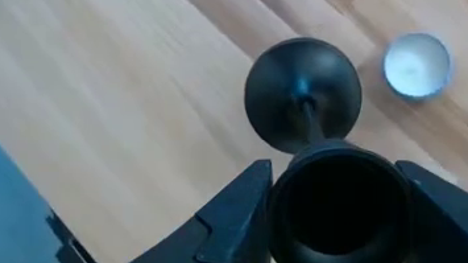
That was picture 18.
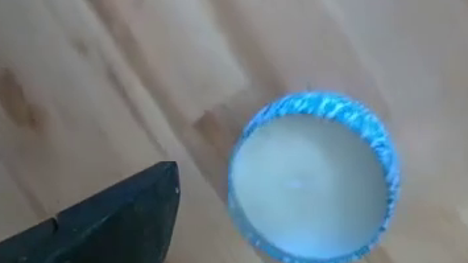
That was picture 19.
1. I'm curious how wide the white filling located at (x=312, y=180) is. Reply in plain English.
Maybe 0.056 m.
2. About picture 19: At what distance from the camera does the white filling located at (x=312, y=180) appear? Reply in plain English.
About 0.156 m.
